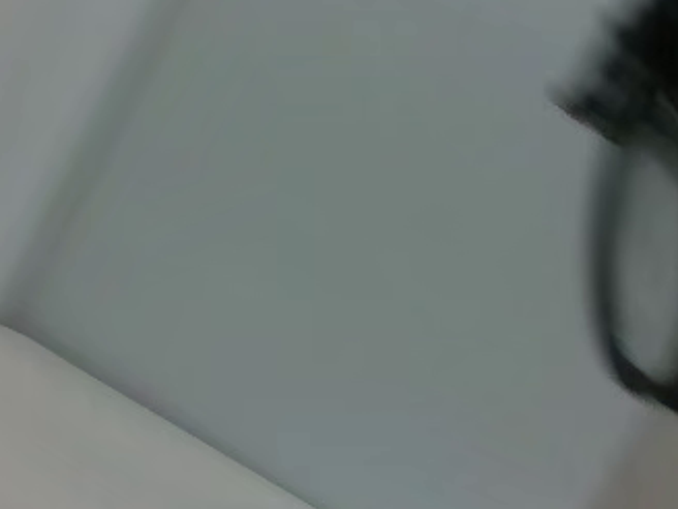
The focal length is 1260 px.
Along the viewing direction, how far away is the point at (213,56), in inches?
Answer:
Approximately 30.4 inches
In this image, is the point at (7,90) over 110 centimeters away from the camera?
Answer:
No
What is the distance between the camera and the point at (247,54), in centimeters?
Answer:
Approximately 76.8 centimeters
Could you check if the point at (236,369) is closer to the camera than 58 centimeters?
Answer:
No
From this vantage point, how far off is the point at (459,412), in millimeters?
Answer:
Approximately 756 millimeters
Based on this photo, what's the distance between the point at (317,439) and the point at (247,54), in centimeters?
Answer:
Approximately 24.1 centimeters
